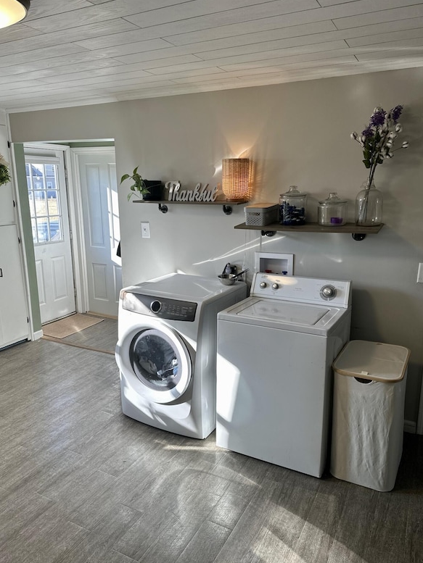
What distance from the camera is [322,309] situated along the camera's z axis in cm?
261

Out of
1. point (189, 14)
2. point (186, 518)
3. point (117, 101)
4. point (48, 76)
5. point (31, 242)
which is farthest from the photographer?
point (31, 242)

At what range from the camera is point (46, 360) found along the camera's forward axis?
12.9ft

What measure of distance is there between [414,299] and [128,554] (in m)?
2.04

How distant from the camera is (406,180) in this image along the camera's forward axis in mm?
2544

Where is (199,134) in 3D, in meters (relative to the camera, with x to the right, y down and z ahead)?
(-0.09, -1.05, 3.14)

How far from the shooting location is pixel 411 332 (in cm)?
268

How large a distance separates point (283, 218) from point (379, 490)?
1610 millimetres

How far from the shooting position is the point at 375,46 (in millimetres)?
2053

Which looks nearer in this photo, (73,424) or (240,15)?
(240,15)

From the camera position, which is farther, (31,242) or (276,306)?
(31,242)

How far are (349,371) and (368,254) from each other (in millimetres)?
820

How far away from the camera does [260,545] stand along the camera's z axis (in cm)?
194

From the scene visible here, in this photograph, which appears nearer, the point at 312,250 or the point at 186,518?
the point at 186,518

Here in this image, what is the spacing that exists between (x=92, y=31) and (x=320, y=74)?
142 cm

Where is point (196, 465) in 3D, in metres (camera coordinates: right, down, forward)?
(-0.09, 1.05, 2.50)

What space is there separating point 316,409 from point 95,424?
1491 mm

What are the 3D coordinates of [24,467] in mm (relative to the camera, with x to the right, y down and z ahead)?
(-1058, 1054, 2484)

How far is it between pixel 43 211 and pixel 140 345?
8.52ft

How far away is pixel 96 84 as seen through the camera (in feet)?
9.42

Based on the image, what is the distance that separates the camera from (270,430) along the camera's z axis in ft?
8.01

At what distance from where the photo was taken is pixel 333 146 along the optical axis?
2.70 m

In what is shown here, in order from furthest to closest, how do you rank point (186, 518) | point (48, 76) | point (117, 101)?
1. point (117, 101)
2. point (48, 76)
3. point (186, 518)
